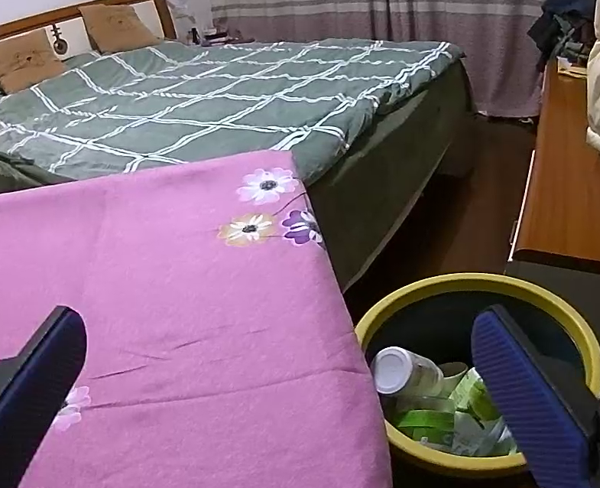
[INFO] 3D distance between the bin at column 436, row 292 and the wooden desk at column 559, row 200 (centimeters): 51.9
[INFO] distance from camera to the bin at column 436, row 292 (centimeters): 47.4
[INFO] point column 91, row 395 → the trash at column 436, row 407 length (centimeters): 30.7
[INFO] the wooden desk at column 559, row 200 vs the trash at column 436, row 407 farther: wooden desk
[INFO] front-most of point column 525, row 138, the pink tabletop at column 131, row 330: pink tabletop at column 131, row 330
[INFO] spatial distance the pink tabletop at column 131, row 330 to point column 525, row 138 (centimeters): 280.3
